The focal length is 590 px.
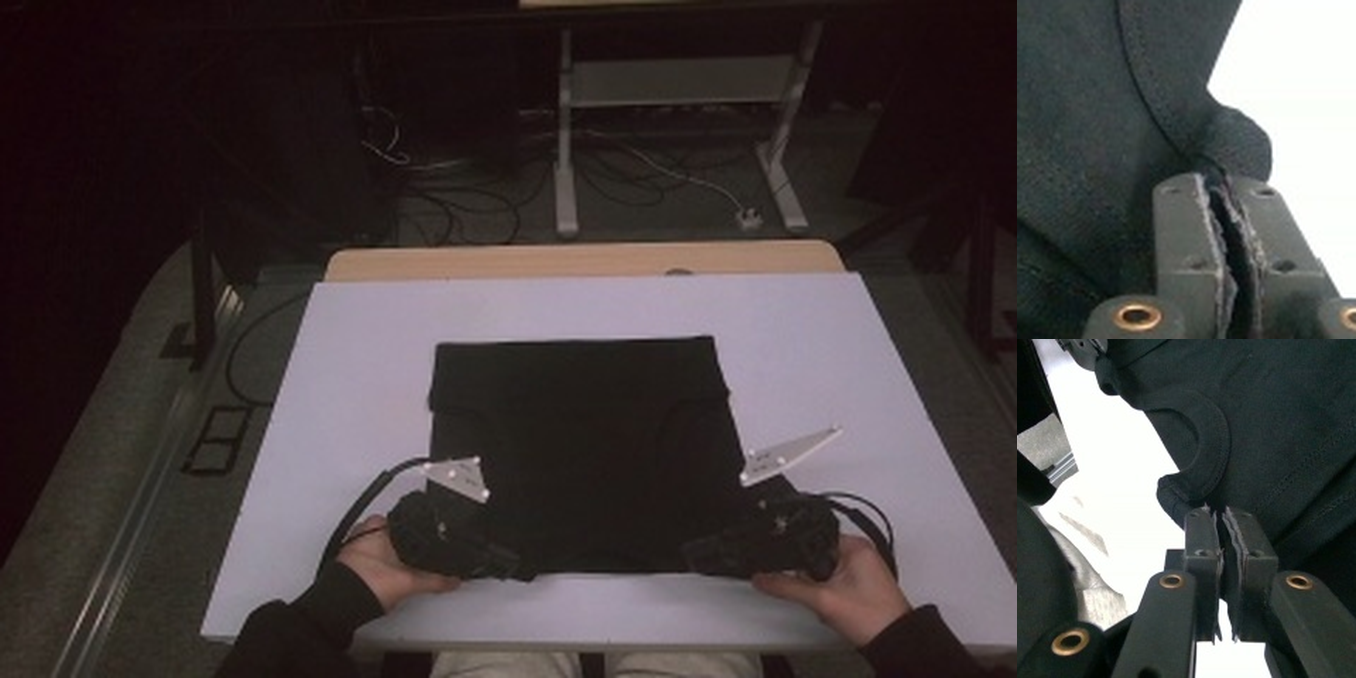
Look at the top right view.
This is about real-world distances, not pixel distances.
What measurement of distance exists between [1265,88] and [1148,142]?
44 mm

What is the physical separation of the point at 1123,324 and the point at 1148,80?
0.088 metres

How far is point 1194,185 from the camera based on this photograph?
11.7cm

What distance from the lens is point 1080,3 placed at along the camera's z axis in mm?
151

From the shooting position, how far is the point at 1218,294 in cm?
8.2

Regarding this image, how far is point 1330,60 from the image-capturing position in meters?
0.184

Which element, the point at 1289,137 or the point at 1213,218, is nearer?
the point at 1213,218

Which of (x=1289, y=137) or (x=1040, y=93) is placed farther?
(x=1289, y=137)

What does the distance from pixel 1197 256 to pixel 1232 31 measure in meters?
0.100

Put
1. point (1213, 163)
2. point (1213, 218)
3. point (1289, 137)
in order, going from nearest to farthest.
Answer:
point (1213, 218)
point (1213, 163)
point (1289, 137)

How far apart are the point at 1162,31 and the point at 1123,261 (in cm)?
7.1

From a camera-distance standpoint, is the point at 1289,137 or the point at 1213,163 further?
the point at 1289,137

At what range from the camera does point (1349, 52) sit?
7.41 inches

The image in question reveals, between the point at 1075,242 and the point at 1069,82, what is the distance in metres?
0.041

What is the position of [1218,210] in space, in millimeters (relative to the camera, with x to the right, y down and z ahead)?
(6, 8, 114)

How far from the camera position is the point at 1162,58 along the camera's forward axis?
0.498 feet

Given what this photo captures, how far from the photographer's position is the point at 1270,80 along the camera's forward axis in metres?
0.171

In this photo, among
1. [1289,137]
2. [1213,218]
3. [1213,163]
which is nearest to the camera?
[1213,218]

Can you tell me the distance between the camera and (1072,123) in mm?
137

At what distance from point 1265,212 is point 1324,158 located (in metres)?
0.075

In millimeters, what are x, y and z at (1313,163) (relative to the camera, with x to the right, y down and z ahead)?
(35, -1, 167)

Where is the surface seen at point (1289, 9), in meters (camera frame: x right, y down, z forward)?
(0.031, -0.049, 0.184)

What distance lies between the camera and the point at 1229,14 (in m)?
0.170
